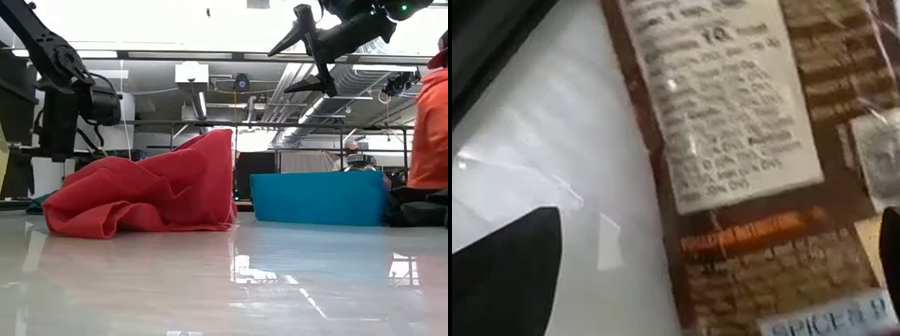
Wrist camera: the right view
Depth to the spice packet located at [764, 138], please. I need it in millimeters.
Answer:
135 mm
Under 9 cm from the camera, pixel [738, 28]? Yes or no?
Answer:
no
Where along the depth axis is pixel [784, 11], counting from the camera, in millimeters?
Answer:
137 mm
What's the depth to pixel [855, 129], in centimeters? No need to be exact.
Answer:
13 cm
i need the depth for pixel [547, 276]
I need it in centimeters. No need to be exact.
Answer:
10 cm
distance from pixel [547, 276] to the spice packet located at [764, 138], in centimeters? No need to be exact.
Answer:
7 cm
